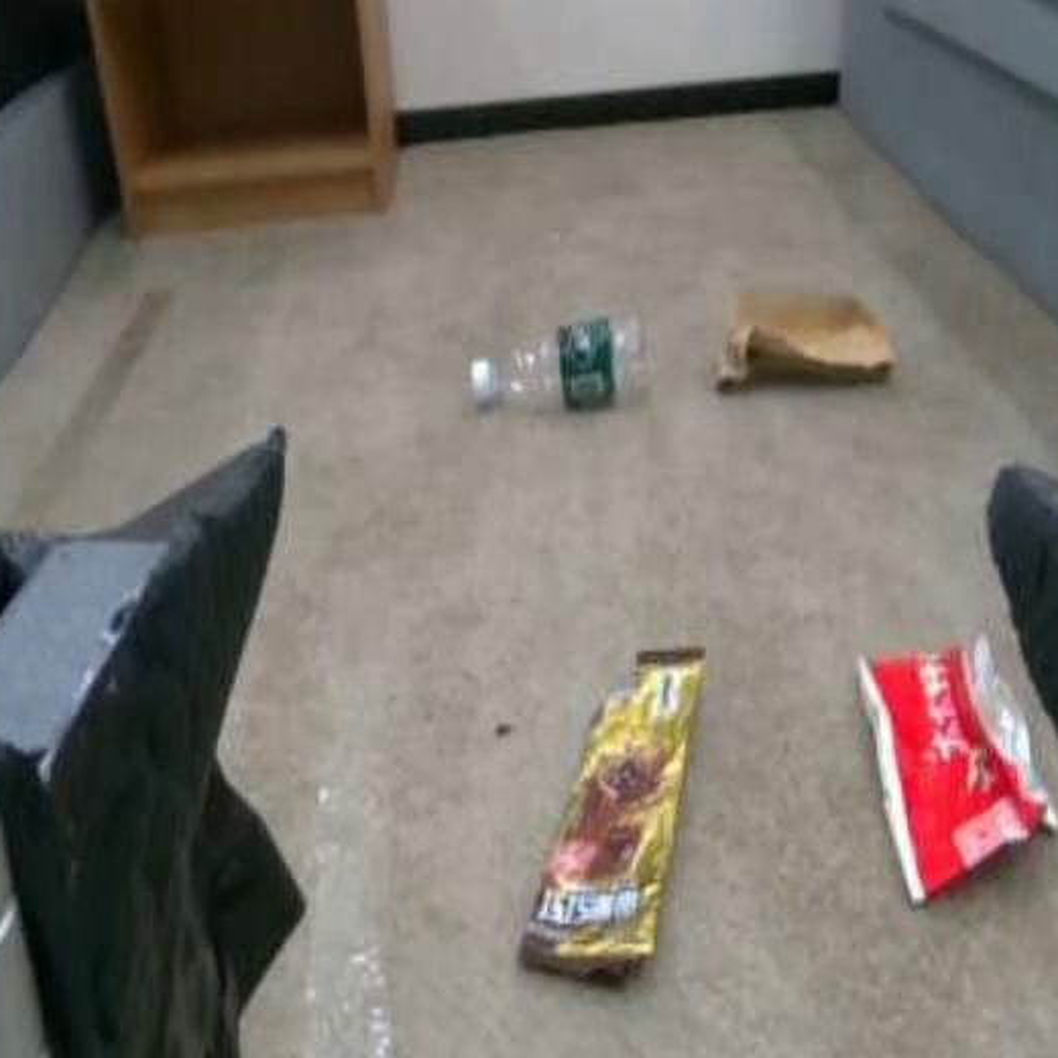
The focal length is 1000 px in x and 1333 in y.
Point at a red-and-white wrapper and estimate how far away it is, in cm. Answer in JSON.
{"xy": [949, 731], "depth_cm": 64.0}
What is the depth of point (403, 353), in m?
1.177
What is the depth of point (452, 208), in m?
1.568
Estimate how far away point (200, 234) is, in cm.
153.1
